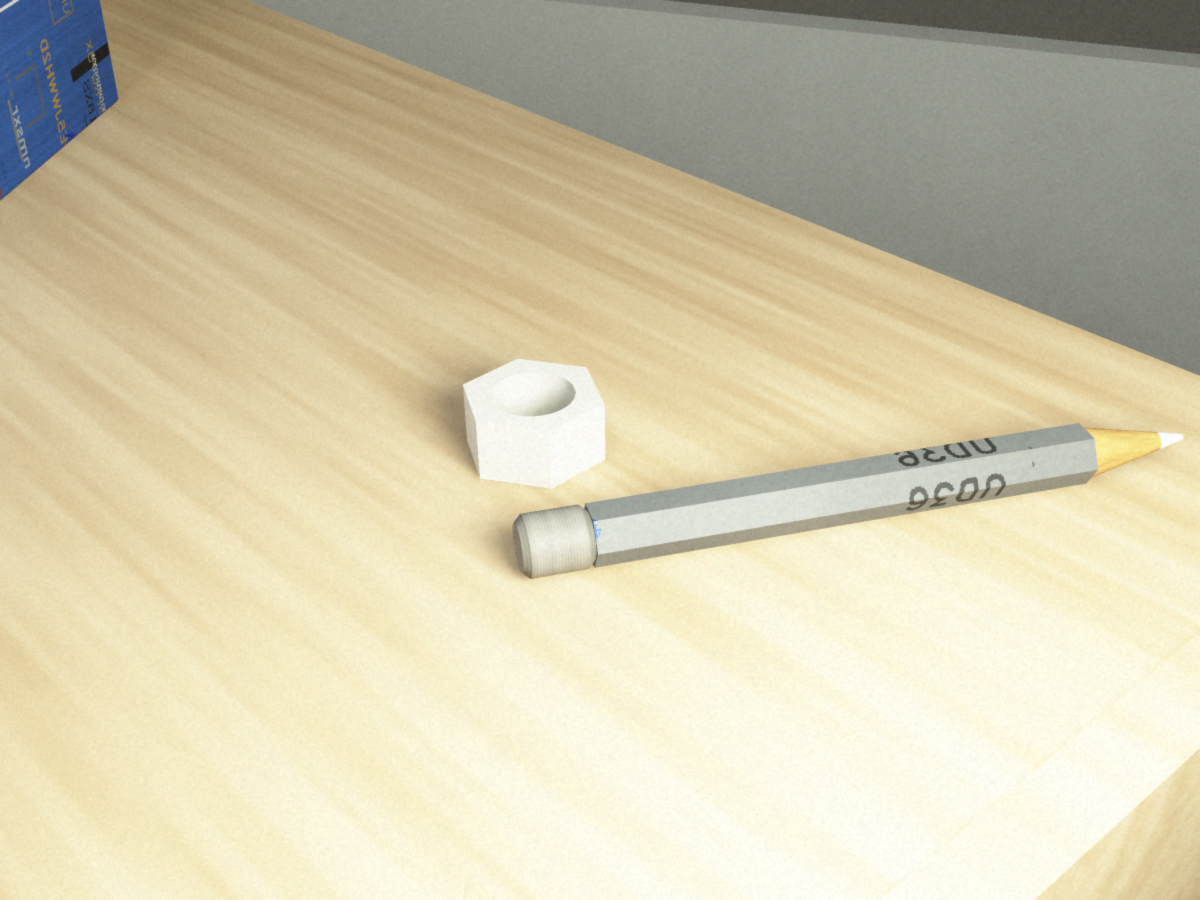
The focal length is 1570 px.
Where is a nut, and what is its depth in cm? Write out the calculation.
Position in the image: (534, 438)
Edges: (466, 424), (604, 424)
Apparent size = 604 - 466 = 138 px
Actual size ≈ 2.0 cm
Distance = focal length * actual size / apparent size = 1570 * 2.0 / 138 = 22.8 cm
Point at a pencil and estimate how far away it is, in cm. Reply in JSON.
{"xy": [820, 497], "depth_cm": 21.6}
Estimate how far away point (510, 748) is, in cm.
18.6
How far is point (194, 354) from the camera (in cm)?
26.8
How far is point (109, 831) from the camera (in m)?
0.176
